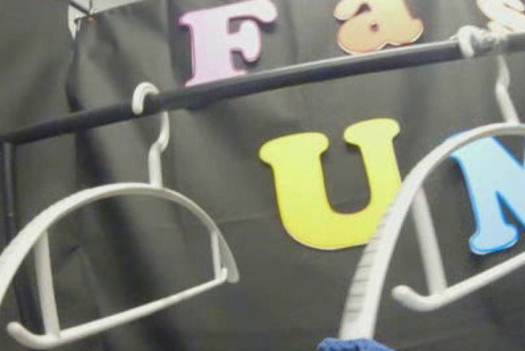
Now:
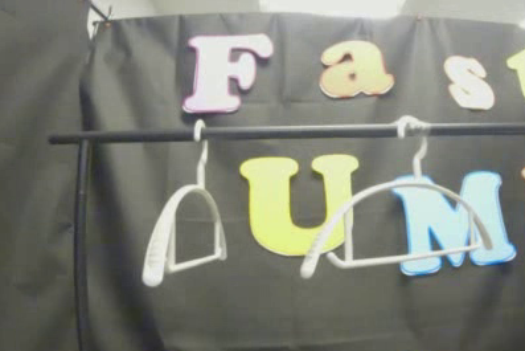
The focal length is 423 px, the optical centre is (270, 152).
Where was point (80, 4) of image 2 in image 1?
[55, 3]
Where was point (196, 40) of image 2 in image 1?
[188, 17]
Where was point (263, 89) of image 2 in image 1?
[273, 58]
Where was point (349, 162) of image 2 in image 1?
[389, 126]
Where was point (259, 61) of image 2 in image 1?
[263, 27]
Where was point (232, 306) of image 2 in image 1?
[272, 319]
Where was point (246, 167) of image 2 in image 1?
[267, 150]
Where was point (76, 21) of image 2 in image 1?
[53, 22]
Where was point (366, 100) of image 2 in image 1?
[395, 53]
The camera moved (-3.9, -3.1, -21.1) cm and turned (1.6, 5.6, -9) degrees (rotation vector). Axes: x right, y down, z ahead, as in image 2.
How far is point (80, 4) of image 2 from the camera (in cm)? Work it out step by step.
In image 1: (55, 3)
Lens distortion: too large to triangulate
Depth ≈ 137.9 cm
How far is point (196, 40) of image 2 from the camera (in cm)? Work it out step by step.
In image 1: (188, 17)
Lens distortion: too large to triangulate
Depth ≈ 141.5 cm
